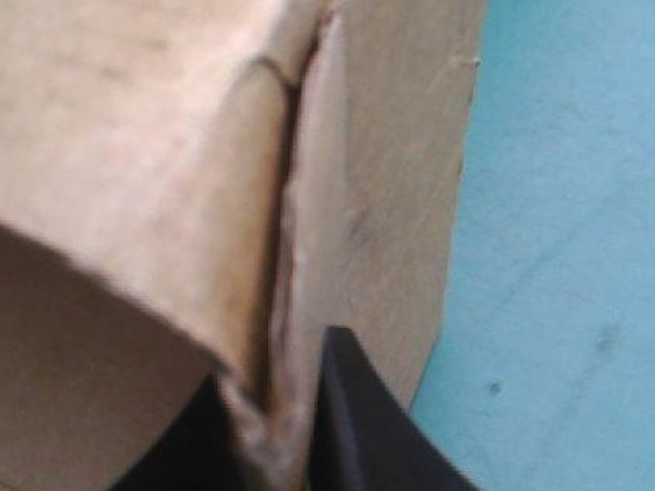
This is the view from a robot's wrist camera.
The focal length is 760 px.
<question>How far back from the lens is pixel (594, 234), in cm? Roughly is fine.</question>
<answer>Approx. 26 centimetres</answer>
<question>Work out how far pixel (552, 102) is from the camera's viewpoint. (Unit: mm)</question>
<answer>Approx. 277 millimetres</answer>
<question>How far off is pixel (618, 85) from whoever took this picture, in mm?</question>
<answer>Approx. 277 millimetres</answer>
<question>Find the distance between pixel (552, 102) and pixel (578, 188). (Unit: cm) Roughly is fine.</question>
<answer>Approx. 4 centimetres</answer>
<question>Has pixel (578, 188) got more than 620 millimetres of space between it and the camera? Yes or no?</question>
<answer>No</answer>
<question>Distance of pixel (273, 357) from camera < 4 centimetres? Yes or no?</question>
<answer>No</answer>
